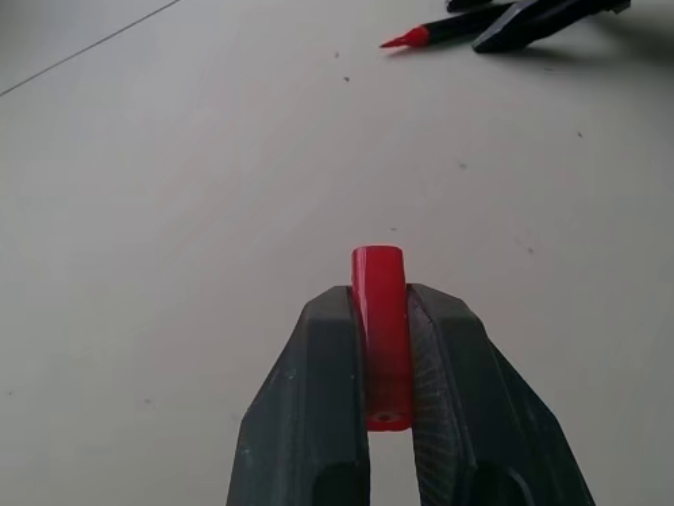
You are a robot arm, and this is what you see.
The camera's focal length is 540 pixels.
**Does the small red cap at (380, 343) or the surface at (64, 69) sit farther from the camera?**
surface at (64, 69)

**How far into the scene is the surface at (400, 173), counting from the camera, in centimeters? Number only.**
24.8

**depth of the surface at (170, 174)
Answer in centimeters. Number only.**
23.8

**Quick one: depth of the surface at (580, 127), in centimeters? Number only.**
27.1

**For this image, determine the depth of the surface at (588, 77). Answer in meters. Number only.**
0.292

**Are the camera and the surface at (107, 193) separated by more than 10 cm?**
Yes

